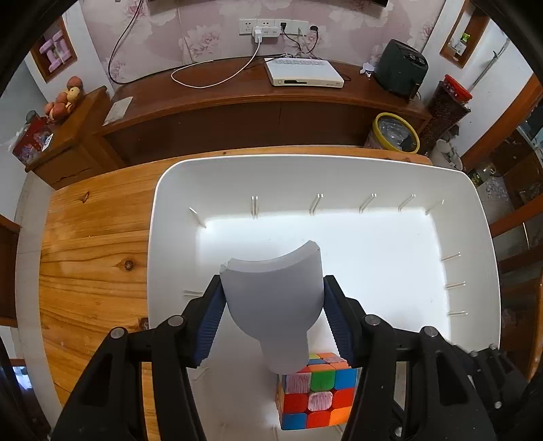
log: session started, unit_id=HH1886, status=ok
At what distance from the camera does point (238, 348) appear?

The camera is 161 mm from point (238, 348).

Quick one: depth of the white set-top box seen at (302, 73)?

694 mm.

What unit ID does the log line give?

HH1886

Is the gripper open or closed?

Its fingers look closed or nearly closed.

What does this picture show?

It shows a gripper reaching into a white tub beside a multicoloured puzzle cube, in a room with wooden furniture.

Could you check if the wooden table seen at (95, 244) is closer to the camera than 80 mm?

no

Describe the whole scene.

A gripper with black arms and pale grey fingers reaches into a white plastic tub on a wooden table, where there is a colourful puzzle cube. Behind the table is a low brown wooden shelf with a white electronic box, cables and a dark rounded object on it. The wall behind has a floral pattern and a row of power sockets.

